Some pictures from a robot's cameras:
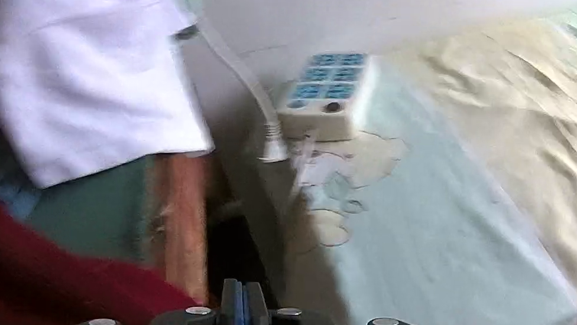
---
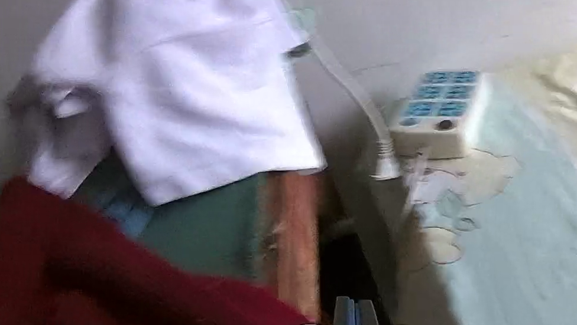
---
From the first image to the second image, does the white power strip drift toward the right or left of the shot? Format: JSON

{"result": "right"}

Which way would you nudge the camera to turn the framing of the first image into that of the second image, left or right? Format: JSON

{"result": "left"}

